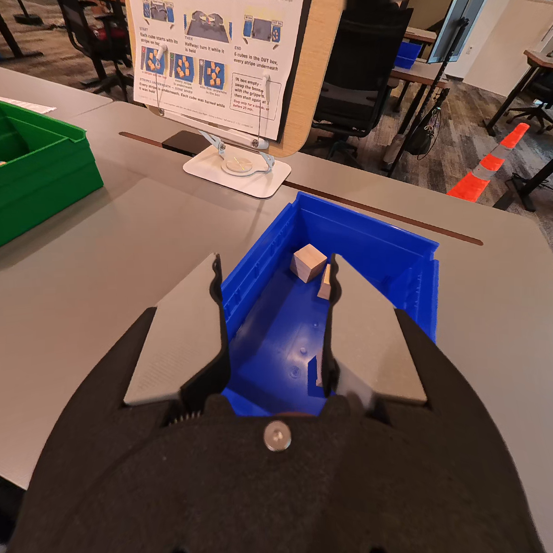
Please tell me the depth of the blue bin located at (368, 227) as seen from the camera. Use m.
0.344 m.
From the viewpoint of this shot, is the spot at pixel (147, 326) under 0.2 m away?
Yes.
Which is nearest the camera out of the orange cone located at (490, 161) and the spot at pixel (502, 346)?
The spot at pixel (502, 346).
